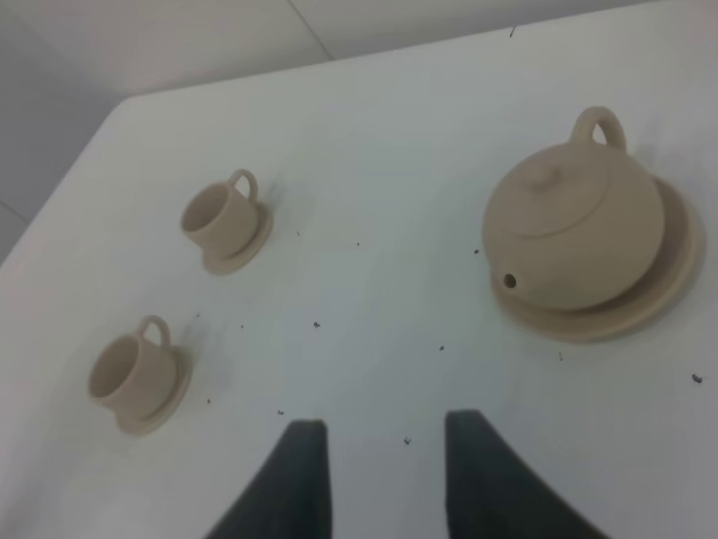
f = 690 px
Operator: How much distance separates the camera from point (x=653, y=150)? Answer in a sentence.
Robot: Relative to the camera, point (x=653, y=150) sits at a depth of 396 millimetres.
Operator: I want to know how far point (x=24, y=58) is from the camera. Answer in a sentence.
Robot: The distance from the camera to point (x=24, y=58) is 952 millimetres.
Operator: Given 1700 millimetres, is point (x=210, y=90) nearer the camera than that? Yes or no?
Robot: yes
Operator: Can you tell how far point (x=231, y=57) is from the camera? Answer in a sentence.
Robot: Point (x=231, y=57) lies at roughly 758 millimetres from the camera.
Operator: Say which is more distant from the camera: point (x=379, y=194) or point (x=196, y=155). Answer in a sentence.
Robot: Given point (x=379, y=194) and point (x=196, y=155), the farther one from the lens is point (x=196, y=155).
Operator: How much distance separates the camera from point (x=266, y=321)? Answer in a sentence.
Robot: From where the picture was taken, point (x=266, y=321) is about 488 millimetres away.
